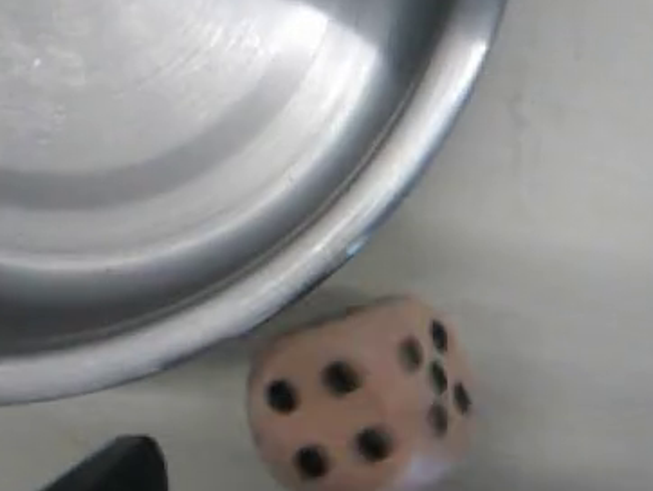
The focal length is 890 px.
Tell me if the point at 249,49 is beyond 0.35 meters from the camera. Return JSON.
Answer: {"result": false}
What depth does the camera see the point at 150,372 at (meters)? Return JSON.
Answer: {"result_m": 0.150}
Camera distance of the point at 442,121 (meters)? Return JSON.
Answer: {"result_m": 0.147}
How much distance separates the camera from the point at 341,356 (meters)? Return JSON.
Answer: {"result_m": 0.145}
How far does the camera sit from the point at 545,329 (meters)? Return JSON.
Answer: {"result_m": 0.181}
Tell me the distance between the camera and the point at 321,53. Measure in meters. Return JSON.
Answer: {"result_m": 0.183}
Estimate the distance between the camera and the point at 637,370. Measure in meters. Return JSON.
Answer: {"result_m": 0.179}
